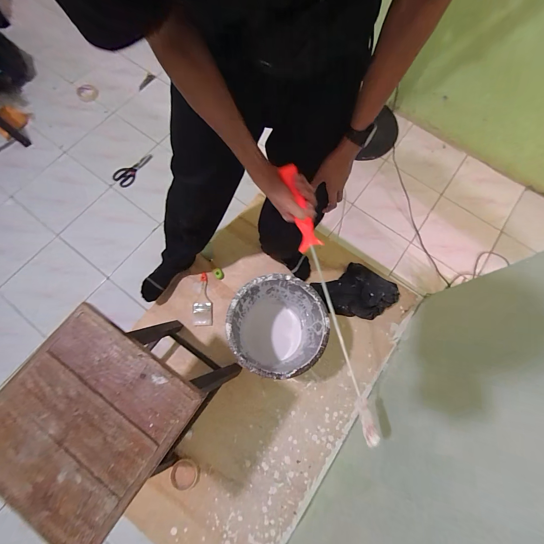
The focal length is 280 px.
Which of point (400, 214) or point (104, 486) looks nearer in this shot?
point (104, 486)

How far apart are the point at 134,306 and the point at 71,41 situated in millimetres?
1443

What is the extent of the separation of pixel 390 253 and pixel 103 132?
1.397 m

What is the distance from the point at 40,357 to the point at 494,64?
1.651m

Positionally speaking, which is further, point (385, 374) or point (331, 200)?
point (385, 374)

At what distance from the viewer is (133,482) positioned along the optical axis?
451mm

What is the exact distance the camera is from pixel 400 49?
380 mm

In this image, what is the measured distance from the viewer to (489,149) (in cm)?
129.7

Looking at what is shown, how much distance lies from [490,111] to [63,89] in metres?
1.942

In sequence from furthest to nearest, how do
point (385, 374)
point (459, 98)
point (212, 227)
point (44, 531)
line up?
point (459, 98), point (385, 374), point (212, 227), point (44, 531)

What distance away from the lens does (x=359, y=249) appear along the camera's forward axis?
3.870 feet

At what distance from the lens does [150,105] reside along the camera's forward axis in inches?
50.56

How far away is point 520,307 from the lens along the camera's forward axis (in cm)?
72.0

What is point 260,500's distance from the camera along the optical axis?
0.896 metres

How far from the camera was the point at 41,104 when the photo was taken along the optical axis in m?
1.296

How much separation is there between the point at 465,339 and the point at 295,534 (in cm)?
79.5

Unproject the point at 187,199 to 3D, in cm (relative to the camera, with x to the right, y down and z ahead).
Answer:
(-22.0, -18.7, 71.4)

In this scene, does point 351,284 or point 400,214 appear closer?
point 351,284

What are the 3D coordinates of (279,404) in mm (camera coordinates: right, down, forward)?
(26, 478, 997)

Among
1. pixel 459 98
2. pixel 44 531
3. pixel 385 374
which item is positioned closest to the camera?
pixel 44 531

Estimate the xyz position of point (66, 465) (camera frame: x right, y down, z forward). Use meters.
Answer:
(-0.342, 0.322, 0.459)

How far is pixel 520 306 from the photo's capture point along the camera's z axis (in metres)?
0.723

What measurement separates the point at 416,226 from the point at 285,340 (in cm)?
77.4
